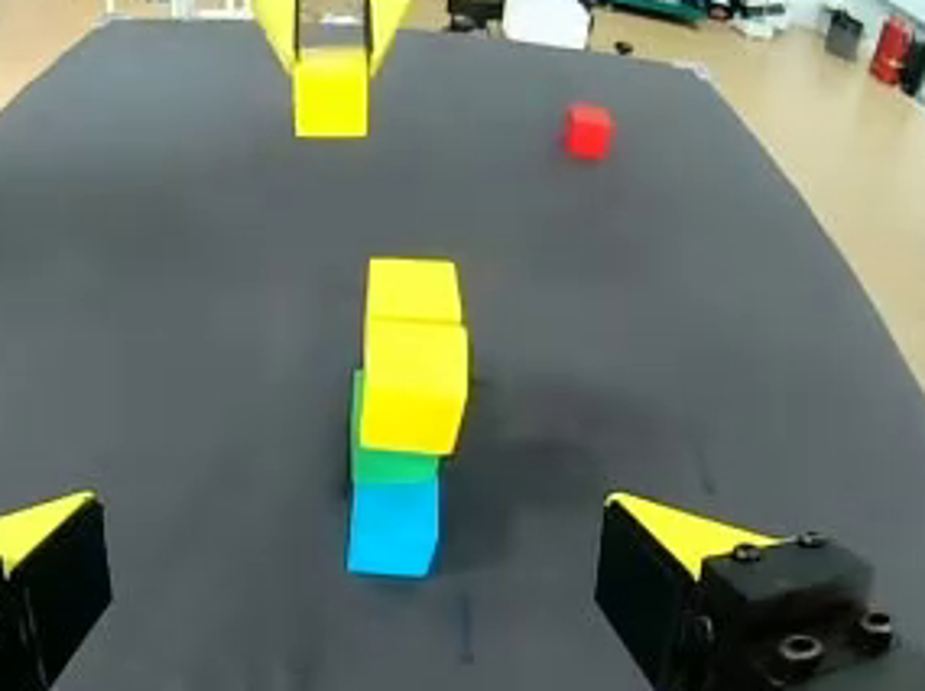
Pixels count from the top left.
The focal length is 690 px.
In this image, is the yellow cube seen at column 417, row 361 narrower than 2 inches?
=> yes
depth from camera for the red cube seen at column 592, row 124
A rough figure will do.
=> approx. 19 inches
